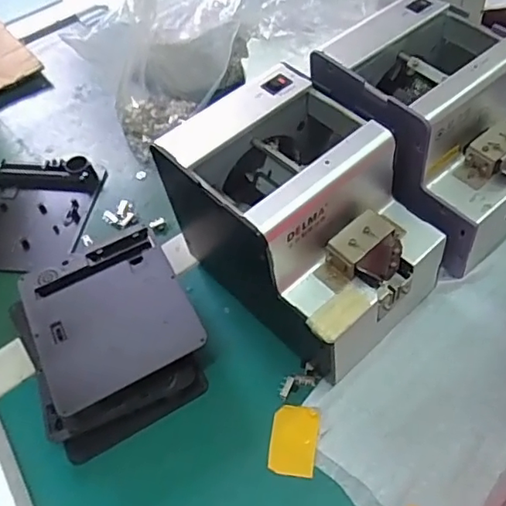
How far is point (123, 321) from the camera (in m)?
0.423
